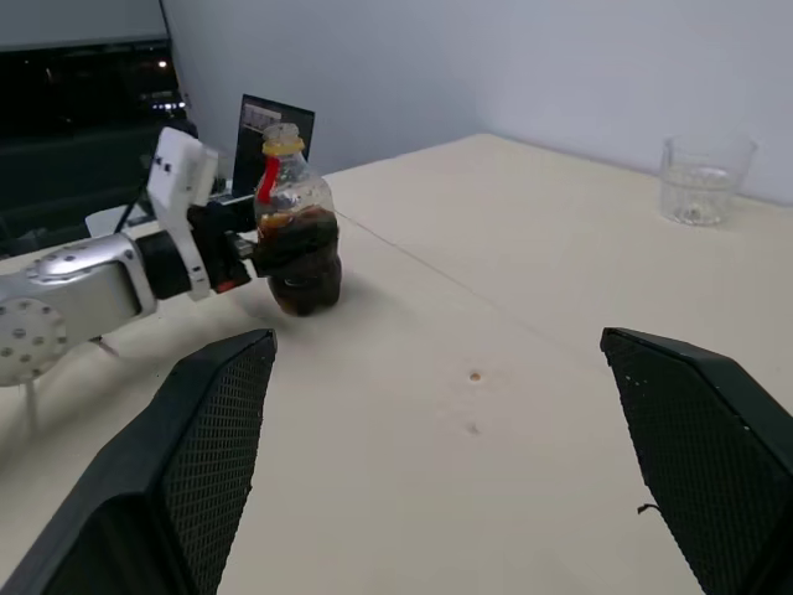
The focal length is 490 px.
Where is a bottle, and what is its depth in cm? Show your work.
Pixel: (295, 251)
Opposite edges: (285, 125), (301, 315)
Span in pixels = √((301 − 285)² + (315 − 125)²) = 191 px
Real span ≈ 14.6 cm
Depth = focal length × real span / span in pixels = 490 × 14.6 / 191 = 37.5 cm
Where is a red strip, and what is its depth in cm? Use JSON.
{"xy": [270, 161], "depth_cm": 35.7}
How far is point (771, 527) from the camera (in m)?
0.060
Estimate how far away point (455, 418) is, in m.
0.292
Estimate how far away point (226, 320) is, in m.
0.393
